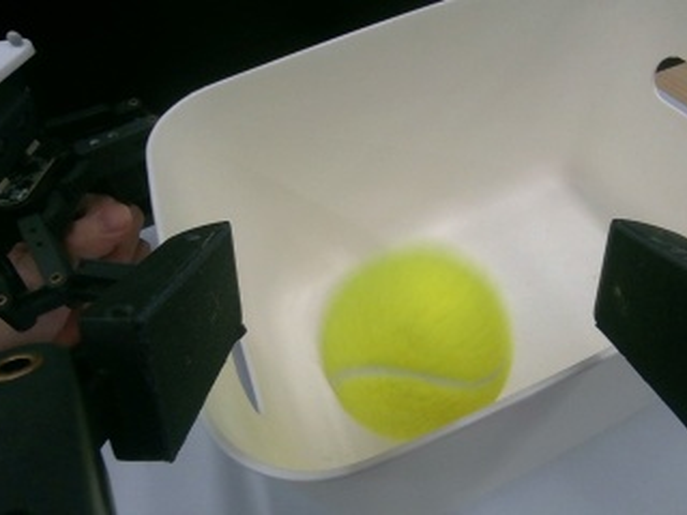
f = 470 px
what is distance of pixel x=189, y=267 to the camera
Answer: 3.2in
Which is farther out, pixel x=638, y=97 or pixel x=3, y=303?
Answer: pixel x=638, y=97
Between pixel x=275, y=213 and pixel x=638, y=97, how far is it?
Answer: 8.8in
Need depth of pixel x=275, y=213 from the camera.
Answer: 10.7in
For this image, determine the depth of pixel x=396, y=106.
Answer: 10.2in
Tell me the distance from the viewpoint to pixel x=512, y=438.
Answer: 5.3in
Distance between pixel x=396, y=106 and pixel x=3, y=303 please
Answer: 8.3in
Pixel x=507, y=185 — depth?
Answer: 12.6in
